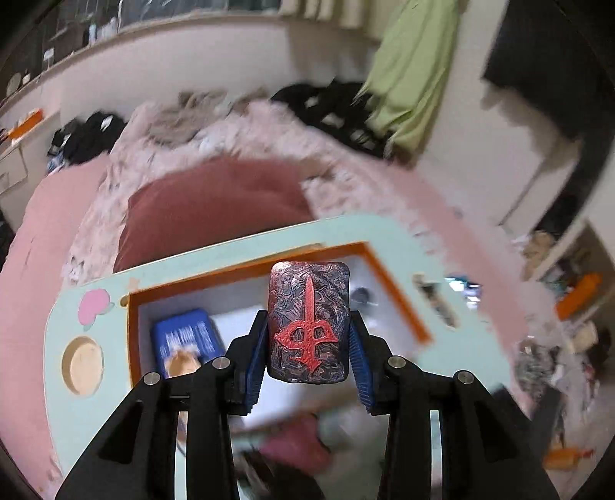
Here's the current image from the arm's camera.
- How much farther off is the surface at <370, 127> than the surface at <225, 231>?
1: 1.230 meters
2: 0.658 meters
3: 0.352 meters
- 2
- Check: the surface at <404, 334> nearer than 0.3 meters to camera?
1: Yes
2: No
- 1
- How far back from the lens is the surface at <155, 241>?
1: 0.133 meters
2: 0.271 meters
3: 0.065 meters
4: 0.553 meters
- 2
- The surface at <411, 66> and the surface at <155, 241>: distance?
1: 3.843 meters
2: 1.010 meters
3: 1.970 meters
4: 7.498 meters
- 2
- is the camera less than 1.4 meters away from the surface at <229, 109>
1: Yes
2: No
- 1
